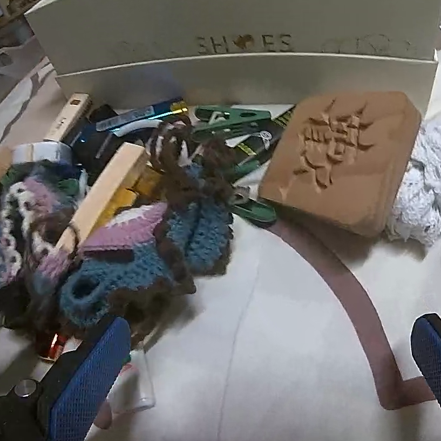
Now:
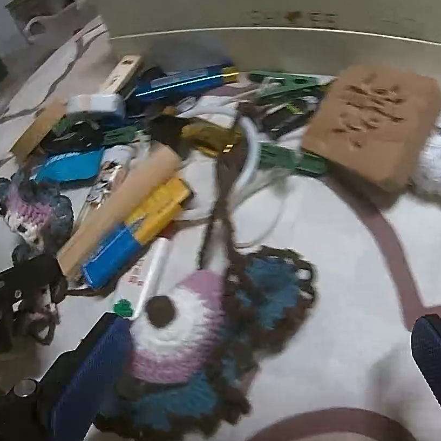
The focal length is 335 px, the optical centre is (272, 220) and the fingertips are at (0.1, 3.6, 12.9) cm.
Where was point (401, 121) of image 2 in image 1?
[371, 148]
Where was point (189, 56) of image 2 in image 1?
[140, 91]
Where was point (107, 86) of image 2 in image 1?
[54, 131]
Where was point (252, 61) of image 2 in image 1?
[205, 94]
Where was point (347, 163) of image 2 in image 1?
[312, 208]
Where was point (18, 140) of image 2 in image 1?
out of view
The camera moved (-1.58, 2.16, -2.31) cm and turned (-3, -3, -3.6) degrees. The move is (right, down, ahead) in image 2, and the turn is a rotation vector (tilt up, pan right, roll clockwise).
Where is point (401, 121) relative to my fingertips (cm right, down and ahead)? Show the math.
In image 1: (371, 148)
Lens distortion: too large to triangulate
Depth by eye: about 15.6 cm
Right of the camera: about 6.6 cm
Down from the camera: about -5.1 cm
From the fingertips = (right, down, depth) - fingertips = (6.6, -5.1, 15.6) - (0.1, 3.6, 12.9) = (6.5, -8.7, 2.7) cm
Would the fingertips close on that exact spot? no
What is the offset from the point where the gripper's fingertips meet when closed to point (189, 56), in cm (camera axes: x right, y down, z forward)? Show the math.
In image 1: (140, 91)
Lens distortion: too large to triangulate
Depth by eye: about 25.7 cm
Right of the camera: about -7.1 cm
Down from the camera: about -14.2 cm
From the fingertips = (right, down, depth) - fingertips = (-7.1, -14.2, 25.7) - (0.1, 3.6, 12.9) = (-7.2, -17.8, 12.8) cm
Would the fingertips close on that exact spot? no
